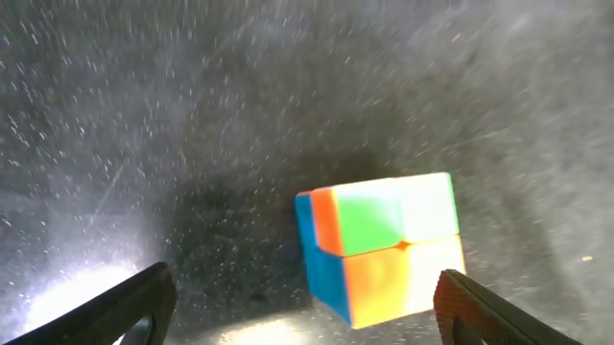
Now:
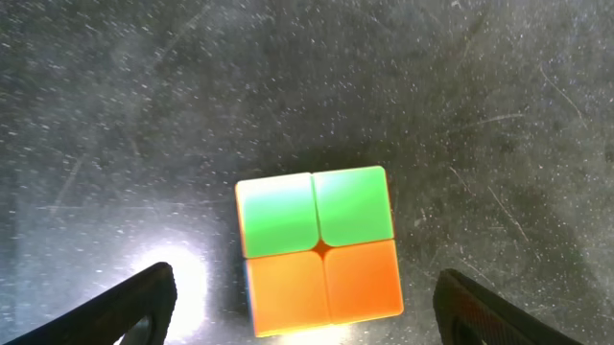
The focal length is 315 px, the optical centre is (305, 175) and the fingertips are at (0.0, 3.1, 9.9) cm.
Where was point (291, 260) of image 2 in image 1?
[378, 256]
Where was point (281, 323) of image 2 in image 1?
[375, 314]
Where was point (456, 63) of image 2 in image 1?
[458, 88]
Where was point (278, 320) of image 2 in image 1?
[373, 312]
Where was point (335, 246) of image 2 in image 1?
[412, 243]
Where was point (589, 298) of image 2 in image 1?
[557, 280]
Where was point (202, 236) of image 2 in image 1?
[252, 242]
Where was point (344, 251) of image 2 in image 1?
[419, 246]
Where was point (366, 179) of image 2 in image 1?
[436, 184]
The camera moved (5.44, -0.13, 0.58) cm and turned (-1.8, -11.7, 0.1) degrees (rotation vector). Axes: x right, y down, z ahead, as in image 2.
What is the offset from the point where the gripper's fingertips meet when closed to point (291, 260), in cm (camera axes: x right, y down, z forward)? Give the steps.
Same point in image 1: (378, 256)
Lens distortion: small
With the camera's turn undone = (378, 256) rotated by (1.8, 11.7, -0.1) degrees = (449, 251)
Parallax in x = 449 − 291 = 158 px
Pixels from centre = 449 − 305 = 144 px
Depth = (focal length × move right − pixels from centre × move ahead) ÷ parallax = (315 × 5.44 − 144 × 0.58) ÷ 158 = (1713.6 − 83.52) ÷ 158 = 1630.08 ÷ 158 = 10.3 cm
Right of the camera = (x − centre x) × depth ÷ focal length = (291 − 305) × 10.3 ÷ 315 = -0.5 cm
Down from the camera = (y − centre y) × depth ÷ focal length = (260 − 175) × 10.3 ÷ 315 = 2.8 cm
Offset = (right, down, depth) − fingertips = (-0.5, 2.8, 10.3) − (0.0, 3.1, 9.9) = (-0.5, -0.3, 0.4) cm
Would the fingertips close on that exact spot? yes
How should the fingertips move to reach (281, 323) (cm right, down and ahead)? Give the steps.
Same point in image 1: (375, 314)
Lens distortion: small
With the camera's turn undone = (375, 314) rotated by (1.8, 11.7, -0.1) degrees = (445, 311)
Parallax in x = 445 − 281 = 164 px
Pixels from centre = 445 − 305 = 140 px
Depth = (focal length × move right − pixels from centre × move ahead) ÷ parallax = (315 × 5.44 − 140 × 0.58) ÷ 164 = (1713.6 − 81.2) ÷ 164 = 1632.4 ÷ 164 = 10.0 cm
Right of the camera = (x − centre x) × depth ÷ focal length = (281 − 305) × 10.0 ÷ 315 = -0.8 cm
Down from the camera = (y − centre y) × depth ÷ focal length = (323 − 175) × 10.0 ÷ 315 = 4.7 cm
Offset = (right, down, depth) − fingertips = (-0.8, 4.7, 10.0) − (0.0, 3.1, 9.9) = (-0.8, 1.6, 0.1) cm
Would the fingertips close on that exact spot? maybe
